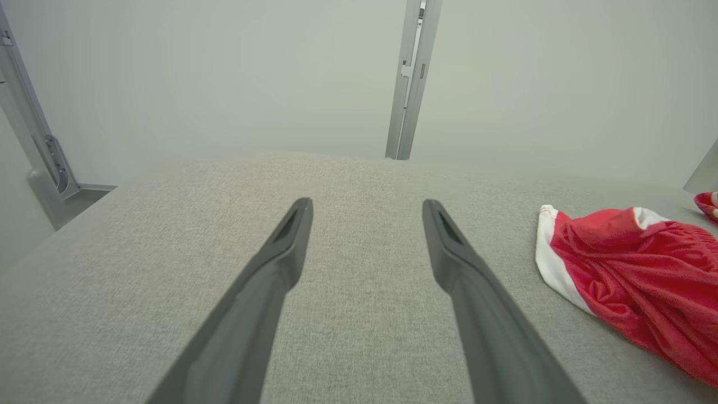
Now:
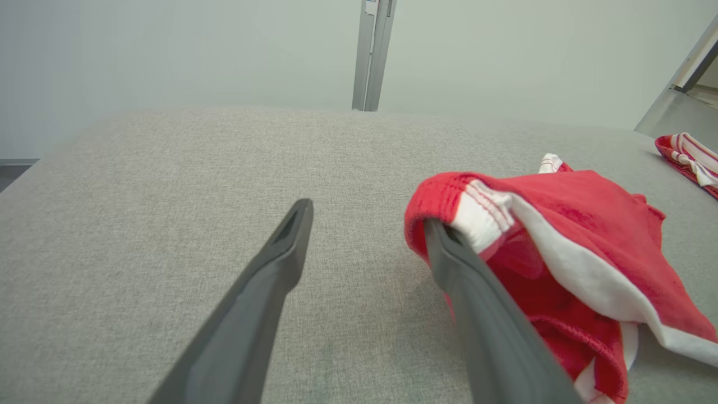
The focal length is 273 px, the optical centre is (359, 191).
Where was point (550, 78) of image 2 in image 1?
[585, 133]
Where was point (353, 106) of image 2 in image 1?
[386, 155]
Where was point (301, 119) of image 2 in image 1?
[335, 164]
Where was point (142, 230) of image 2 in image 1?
[194, 247]
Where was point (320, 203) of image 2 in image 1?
[342, 237]
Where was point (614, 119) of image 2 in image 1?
[660, 176]
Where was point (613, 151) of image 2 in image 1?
[648, 206]
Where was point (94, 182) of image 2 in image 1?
[162, 205]
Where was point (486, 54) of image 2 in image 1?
[515, 110]
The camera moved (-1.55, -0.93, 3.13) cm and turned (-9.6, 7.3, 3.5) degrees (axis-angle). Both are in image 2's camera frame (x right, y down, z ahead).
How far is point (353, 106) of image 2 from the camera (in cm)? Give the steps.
In image 1: (386, 155)
Lens distortion: small
With the camera's turn undone = (386, 155) rotated by (9.6, -7.3, -3.5) degrees = (348, 107)
Parallax in x = 348 - 353 = -5 px, too small to triangulate
Depth ≈ 74.2 cm
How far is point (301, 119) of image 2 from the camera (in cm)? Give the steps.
In image 1: (335, 164)
Lens distortion: small
With the camera's turn undone = (335, 164) rotated by (9.6, -7.3, -3.5) degrees = (295, 118)
Parallax in x = 295 - 301 = -6 px, too small to triangulate
Depth ≈ 39.2 cm
